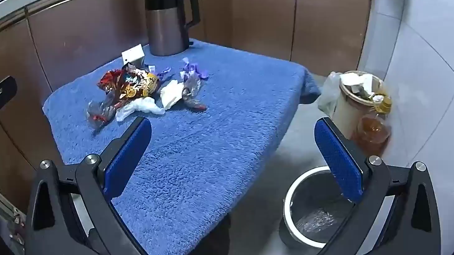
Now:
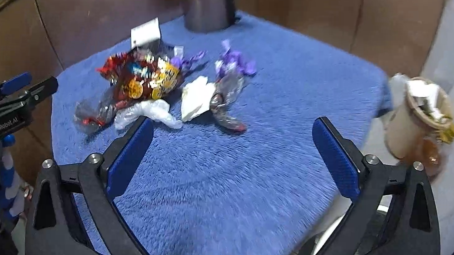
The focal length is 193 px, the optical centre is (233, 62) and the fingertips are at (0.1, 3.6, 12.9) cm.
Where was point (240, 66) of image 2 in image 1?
[197, 73]
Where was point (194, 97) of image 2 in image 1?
[169, 93]
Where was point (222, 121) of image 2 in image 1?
[191, 103]
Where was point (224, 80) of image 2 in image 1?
[188, 81]
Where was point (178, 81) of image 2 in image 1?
[157, 85]
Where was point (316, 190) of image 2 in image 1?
[257, 133]
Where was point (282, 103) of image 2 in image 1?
[228, 92]
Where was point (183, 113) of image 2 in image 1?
[164, 104]
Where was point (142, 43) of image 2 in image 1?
[131, 60]
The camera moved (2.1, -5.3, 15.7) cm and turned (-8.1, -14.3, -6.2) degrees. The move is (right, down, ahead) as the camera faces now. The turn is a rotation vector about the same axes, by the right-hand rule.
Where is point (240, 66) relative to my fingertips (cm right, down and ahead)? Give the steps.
In image 1: (197, 73)
Lens distortion: small
With the camera's turn undone = (197, 73) rotated by (8.1, 14.3, 6.2) degrees = (246, 44)
Parallax in y = 44 − 66 = -22 px
Pixels from centre = 44 − 62 = -18 px
Depth = (focal length × move down − pixels from centre × move ahead) ÷ parallax = (193 × (-5.3) − (-18) × 15.7) ÷ (-22) = (-1022.9 − (-282.6)) ÷ (-22) = -740.3 ÷ (-22) = 33.6 cm
Right of the camera = (x − centre x) × depth ÷ focal length = (240 − 233) × 33.6 ÷ 193 = 1.2 cm
Down from the camera = (y − centre y) × depth ÷ focal length = (66 − 62) × 33.6 ÷ 193 = 0.7 cm
Offset = (right, down, depth) − fingertips = (1.2, 0.7, 33.6) − (0.1, 3.6, 12.9) = (1.1, -2.9, 20.7) cm
Between the fingers? no
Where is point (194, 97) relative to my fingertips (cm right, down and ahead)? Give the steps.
In image 1: (169, 93)
Lens distortion: small
With the camera's turn undone = (169, 93) rotated by (8.1, 14.3, 6.2) degrees = (218, 60)
Parallax in y = 60 − 97 = -37 px
Pixels from centre = 60 − 62 = -2 px
Depth = (focal length × move down − pixels from centre × move ahead) ÷ parallax = (193 × (-5.3) − (-2) × 15.7) ÷ (-37) = (-1022.9 − (-31.4)) ÷ (-37) = -991.5 ÷ (-37) = 26.8 cm
Right of the camera = (x − centre x) × depth ÷ focal length = (194 − 233) × 26.8 ÷ 193 = -5.4 cm
Down from the camera = (y − centre y) × depth ÷ focal length = (97 − 62) × 26.8 ÷ 193 = 4.9 cm
Offset = (right, down, depth) − fingertips = (-5.4, 4.9, 26.8) − (0.1, 3.6, 12.9) = (-5.5, 1.3, 13.9) cm
Between the fingers? no
